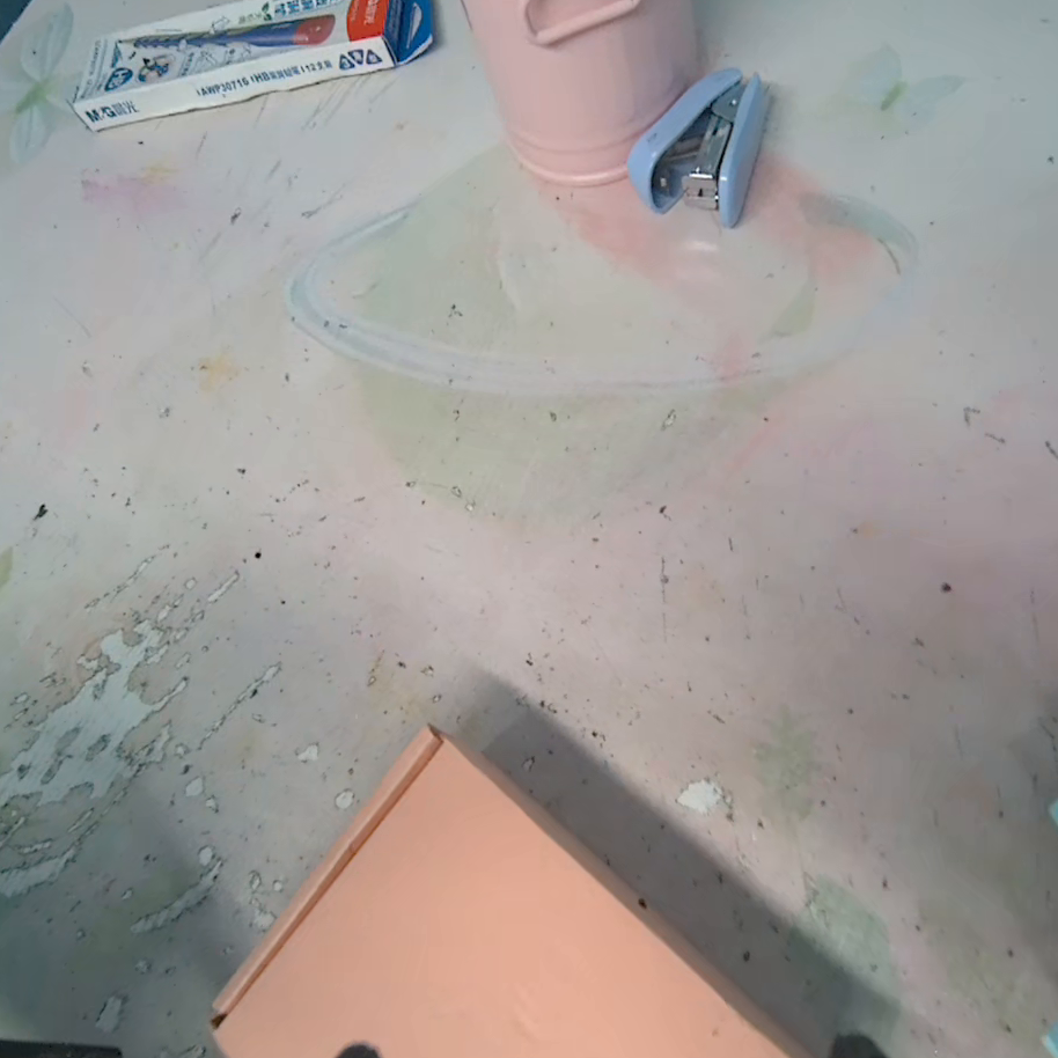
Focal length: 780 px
Q1. To slide the stapler at x=696, y=152 toward the centre of the photo, which side of it should you push on, right or left?
Options: left | right
A1. right

Q2. If the camera had to dodge the stapler at x=696, y=152, which way should it dodge, left or right?
Options: right | left
A2. left

